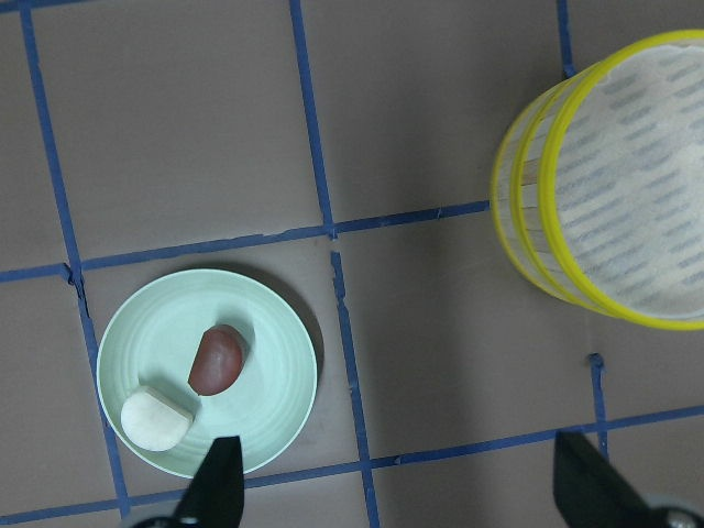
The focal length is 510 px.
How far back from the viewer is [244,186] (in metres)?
0.480

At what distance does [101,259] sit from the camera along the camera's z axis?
1.576 feet

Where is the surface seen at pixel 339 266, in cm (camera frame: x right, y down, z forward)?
(-1.5, 0.1, 49.2)

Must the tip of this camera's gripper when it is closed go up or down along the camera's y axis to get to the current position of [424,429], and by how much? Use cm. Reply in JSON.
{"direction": "down", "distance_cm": 10.7}

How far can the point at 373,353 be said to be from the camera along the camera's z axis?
1.649ft

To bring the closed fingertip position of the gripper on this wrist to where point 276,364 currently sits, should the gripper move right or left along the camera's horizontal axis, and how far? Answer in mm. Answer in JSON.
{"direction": "left", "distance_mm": 88}

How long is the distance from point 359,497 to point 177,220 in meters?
0.329

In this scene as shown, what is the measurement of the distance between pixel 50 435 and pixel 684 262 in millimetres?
594

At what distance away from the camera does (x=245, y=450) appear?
1.616 feet

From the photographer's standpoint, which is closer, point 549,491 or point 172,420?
point 172,420

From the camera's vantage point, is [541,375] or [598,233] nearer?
[598,233]

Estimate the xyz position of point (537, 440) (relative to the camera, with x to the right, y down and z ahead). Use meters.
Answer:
(0.186, 0.178, 0.519)

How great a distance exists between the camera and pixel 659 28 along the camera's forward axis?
480mm

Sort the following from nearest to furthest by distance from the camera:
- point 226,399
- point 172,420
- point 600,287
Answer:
1. point 600,287
2. point 172,420
3. point 226,399

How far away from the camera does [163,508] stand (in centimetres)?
50.7

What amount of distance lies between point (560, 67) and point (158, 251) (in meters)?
0.416

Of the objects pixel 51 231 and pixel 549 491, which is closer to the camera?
pixel 51 231

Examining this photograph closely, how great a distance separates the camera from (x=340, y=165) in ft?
1.578

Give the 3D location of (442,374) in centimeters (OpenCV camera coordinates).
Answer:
(8.7, 10.8, 50.8)

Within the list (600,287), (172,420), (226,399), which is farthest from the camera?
(226,399)

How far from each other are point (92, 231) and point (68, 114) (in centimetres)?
10.8

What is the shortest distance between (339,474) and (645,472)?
31.7 cm

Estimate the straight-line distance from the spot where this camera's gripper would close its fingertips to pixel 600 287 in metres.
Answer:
0.306

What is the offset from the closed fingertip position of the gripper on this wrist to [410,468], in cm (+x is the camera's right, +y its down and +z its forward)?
(4.4, 14.7, 35.6)

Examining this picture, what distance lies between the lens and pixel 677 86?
0.393 meters

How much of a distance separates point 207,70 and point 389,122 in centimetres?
17.4

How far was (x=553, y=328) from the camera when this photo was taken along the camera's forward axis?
0.507 metres
